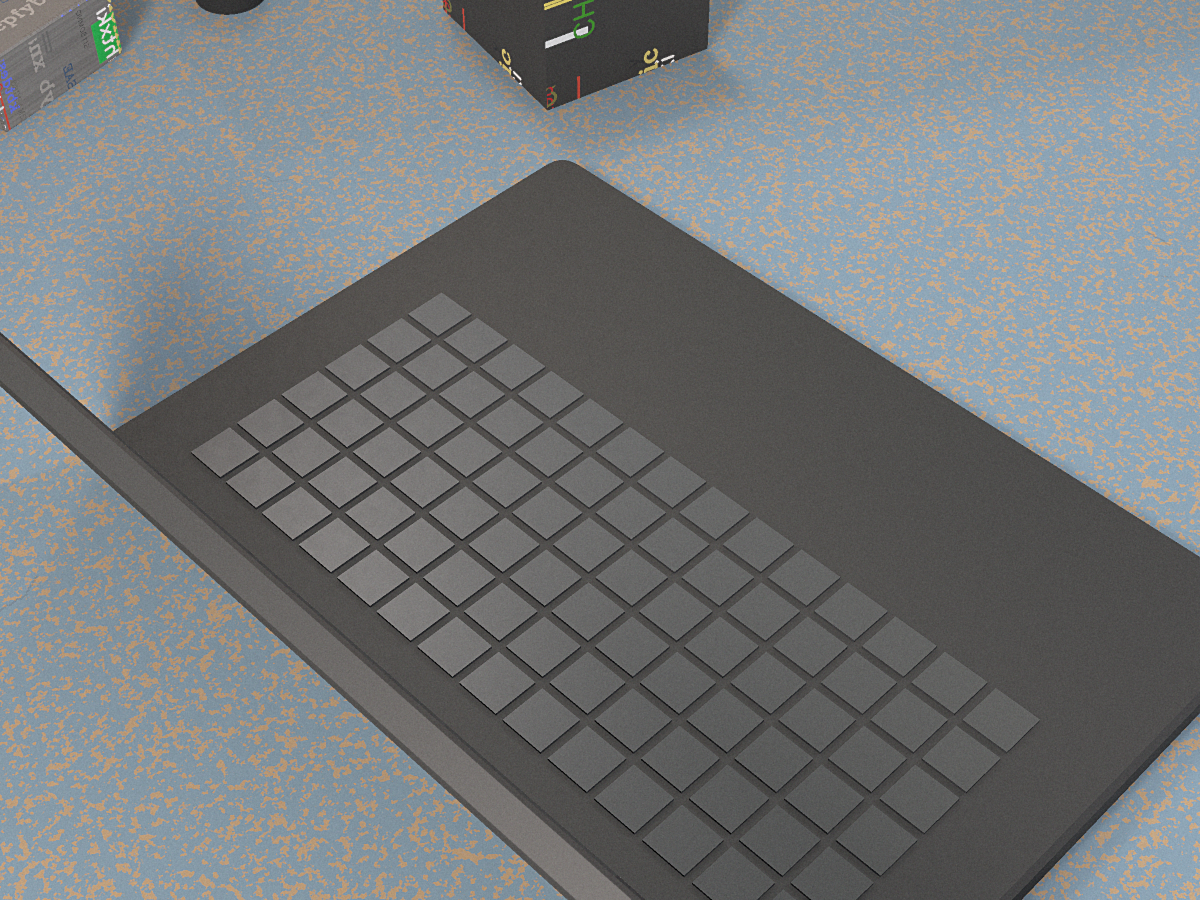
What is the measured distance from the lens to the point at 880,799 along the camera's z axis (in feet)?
1.752

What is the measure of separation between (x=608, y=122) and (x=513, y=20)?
0.056 m

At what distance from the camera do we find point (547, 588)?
586 millimetres

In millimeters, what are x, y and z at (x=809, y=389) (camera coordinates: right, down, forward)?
(72, -21, 647)

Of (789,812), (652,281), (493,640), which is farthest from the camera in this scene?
(652,281)

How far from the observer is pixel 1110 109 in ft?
2.541

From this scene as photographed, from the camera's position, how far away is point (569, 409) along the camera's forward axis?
2.103 ft

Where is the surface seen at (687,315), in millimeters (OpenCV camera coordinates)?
(31, -48, 673)

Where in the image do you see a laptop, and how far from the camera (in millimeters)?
(669,566), 592 millimeters

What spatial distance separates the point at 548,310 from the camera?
67.5 cm

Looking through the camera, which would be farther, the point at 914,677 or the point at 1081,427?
the point at 1081,427

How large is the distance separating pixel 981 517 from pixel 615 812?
0.162 metres

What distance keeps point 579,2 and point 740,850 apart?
36.7 centimetres

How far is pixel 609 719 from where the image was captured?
1.813 ft

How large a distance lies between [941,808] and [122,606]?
0.857 ft

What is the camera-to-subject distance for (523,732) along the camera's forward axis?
550 mm

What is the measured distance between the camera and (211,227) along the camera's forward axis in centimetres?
72.6

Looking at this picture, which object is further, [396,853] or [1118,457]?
[1118,457]
